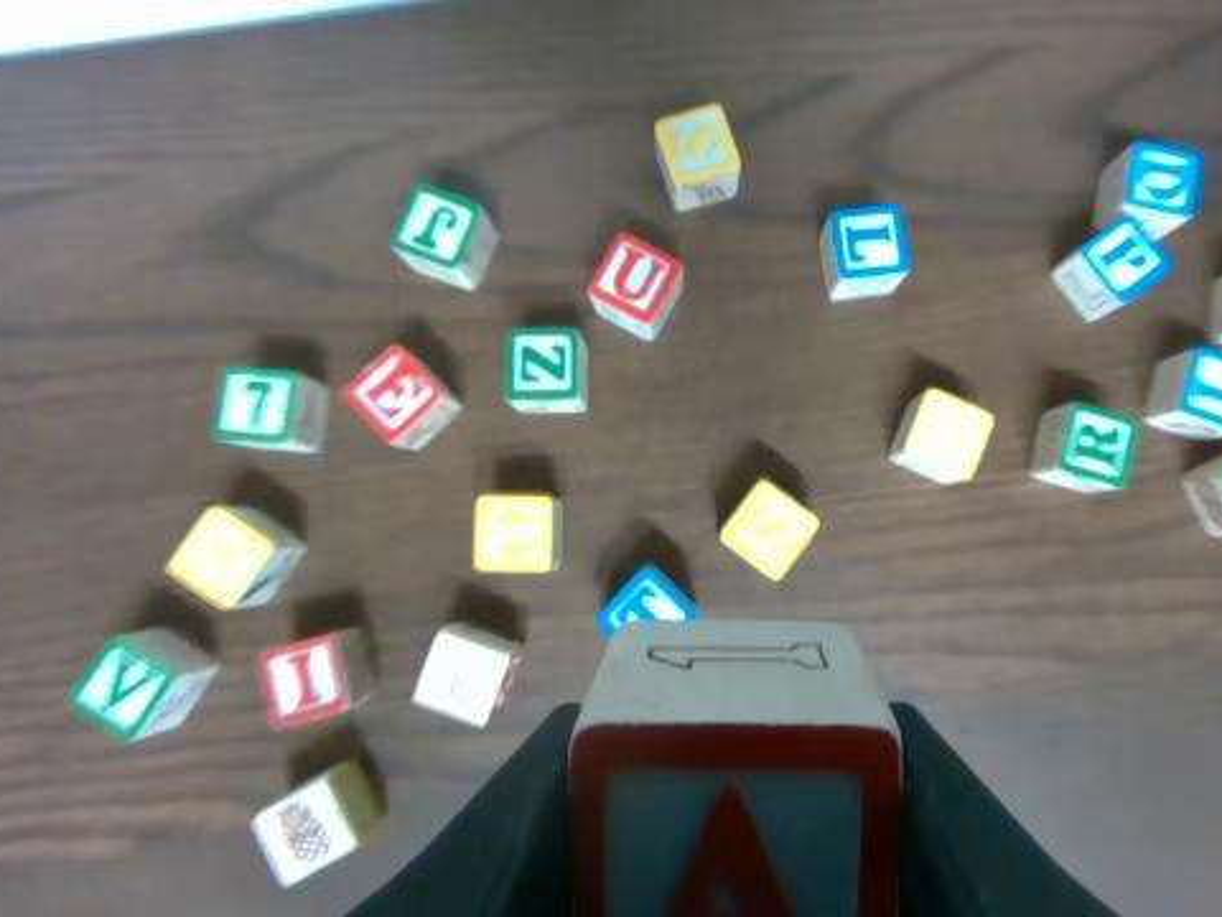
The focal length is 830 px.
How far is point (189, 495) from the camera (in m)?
0.354
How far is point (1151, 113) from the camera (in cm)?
39.2
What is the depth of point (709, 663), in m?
0.085
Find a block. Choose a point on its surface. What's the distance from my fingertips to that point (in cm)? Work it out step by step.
Where the fingertips would meet: at (713, 751), depth ~ 9.5 cm
Block: at (146, 678), depth ~ 31.6 cm
Ahead = object depth - fingertip depth = 31.6 - 9.5 = 22.1 cm
Right of the fingertips ~ -22.1 cm
Down from the fingertips ~ 5.1 cm
Total distance = sqrt(ahead**2 + right**2 + down**2) = sqrt(22.1**2 + (-22.1)**2 + 5.1**2) = 31.7 cm
